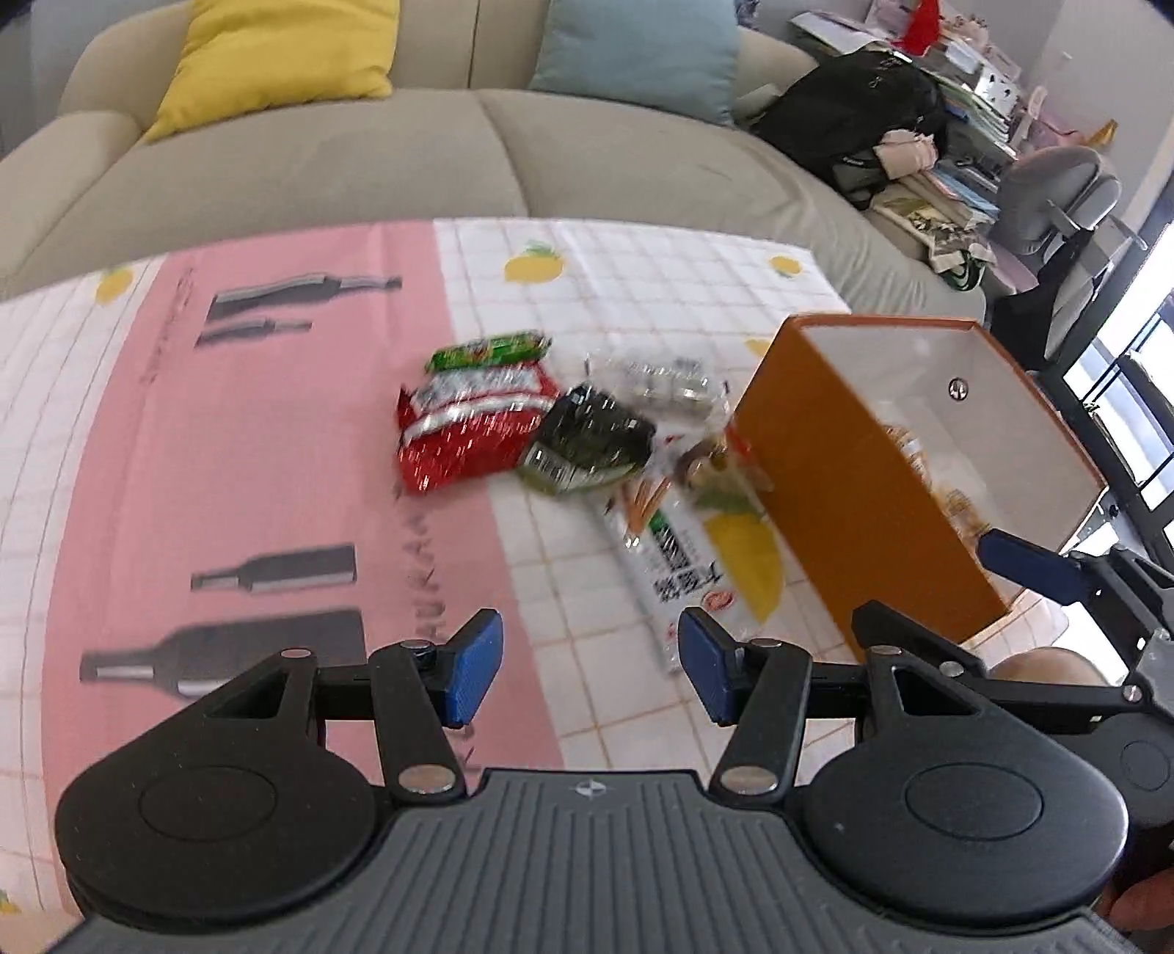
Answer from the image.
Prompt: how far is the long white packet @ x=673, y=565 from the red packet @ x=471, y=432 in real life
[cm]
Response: 14.3cm

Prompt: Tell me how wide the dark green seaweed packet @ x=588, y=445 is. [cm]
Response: 6.6cm

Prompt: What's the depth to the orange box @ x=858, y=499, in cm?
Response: 29.0cm

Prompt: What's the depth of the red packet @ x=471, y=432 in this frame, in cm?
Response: 32.2cm

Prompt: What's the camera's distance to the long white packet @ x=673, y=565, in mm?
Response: 314mm

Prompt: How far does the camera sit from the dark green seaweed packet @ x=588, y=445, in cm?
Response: 34.2cm

